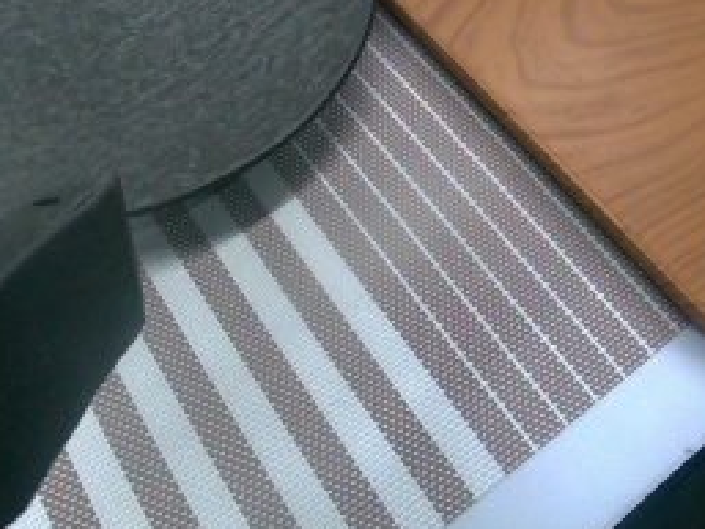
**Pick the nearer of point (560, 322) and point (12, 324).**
point (12, 324)

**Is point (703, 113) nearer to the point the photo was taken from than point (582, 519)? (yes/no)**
no

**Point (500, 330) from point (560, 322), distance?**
2.0 centimeters

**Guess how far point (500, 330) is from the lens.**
19.0 centimeters

